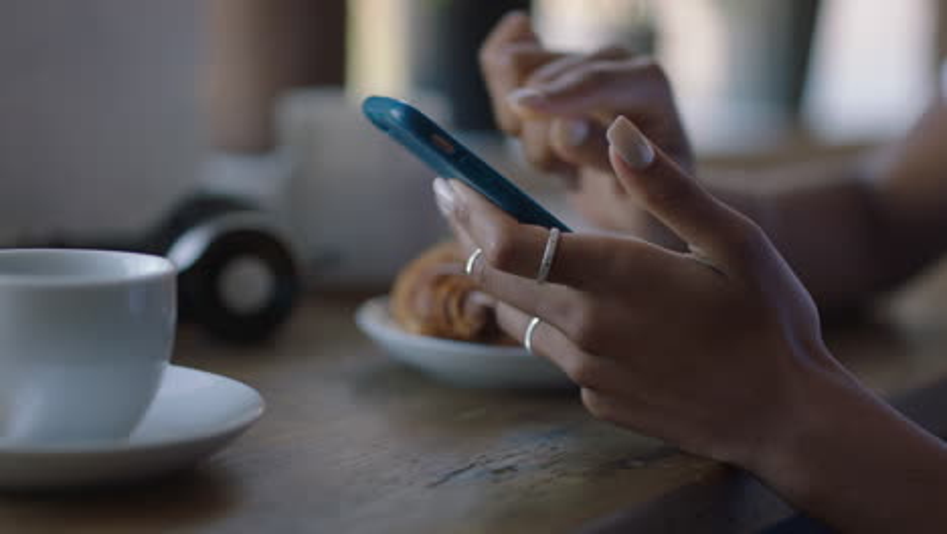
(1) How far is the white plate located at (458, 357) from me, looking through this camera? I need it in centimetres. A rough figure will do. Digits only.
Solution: 91
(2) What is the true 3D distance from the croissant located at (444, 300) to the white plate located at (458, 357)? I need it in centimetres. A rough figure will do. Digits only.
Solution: 5
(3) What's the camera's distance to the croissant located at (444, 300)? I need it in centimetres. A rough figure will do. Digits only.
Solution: 95
